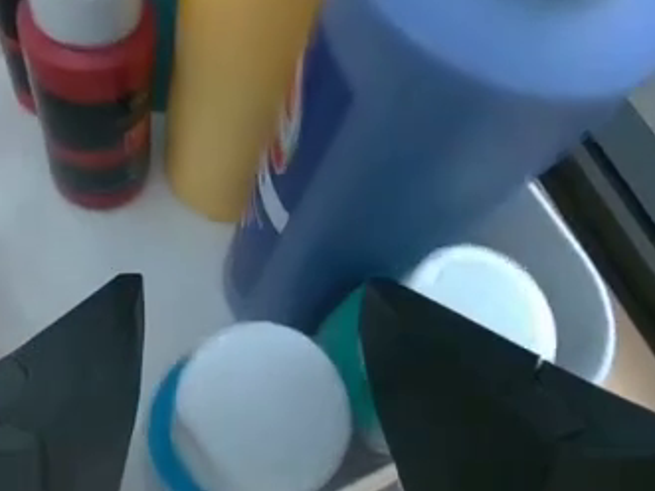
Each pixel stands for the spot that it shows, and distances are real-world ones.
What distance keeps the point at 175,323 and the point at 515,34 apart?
14.4 centimetres

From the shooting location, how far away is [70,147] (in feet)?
0.56

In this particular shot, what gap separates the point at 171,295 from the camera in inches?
7.95

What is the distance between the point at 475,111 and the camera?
0.293 ft

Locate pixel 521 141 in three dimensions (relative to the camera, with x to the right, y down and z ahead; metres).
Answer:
(0.026, -0.015, 0.095)

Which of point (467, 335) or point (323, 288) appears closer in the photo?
point (467, 335)

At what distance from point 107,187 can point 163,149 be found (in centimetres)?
3.5

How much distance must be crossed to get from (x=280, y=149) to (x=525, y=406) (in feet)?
0.25

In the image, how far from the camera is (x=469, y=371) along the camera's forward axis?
0.251ft

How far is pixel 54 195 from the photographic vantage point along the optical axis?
0.20m

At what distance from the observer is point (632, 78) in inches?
3.57

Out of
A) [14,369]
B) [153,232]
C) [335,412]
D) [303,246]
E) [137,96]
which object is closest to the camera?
[14,369]

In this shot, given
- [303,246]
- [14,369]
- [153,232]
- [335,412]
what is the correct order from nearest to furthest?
[14,369], [335,412], [303,246], [153,232]

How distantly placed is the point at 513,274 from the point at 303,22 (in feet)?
0.21

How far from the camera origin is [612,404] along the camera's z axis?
0.232 feet

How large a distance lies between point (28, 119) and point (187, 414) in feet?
0.50

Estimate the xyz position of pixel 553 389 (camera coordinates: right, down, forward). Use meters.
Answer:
(0.023, 0.015, 0.073)

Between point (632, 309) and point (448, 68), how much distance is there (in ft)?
0.64

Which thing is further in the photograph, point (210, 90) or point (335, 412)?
point (210, 90)

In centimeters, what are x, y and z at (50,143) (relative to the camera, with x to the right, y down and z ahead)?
(-8.0, -3.0, 17.5)

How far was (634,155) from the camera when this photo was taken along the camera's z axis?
26.2cm

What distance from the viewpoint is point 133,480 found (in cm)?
17.6
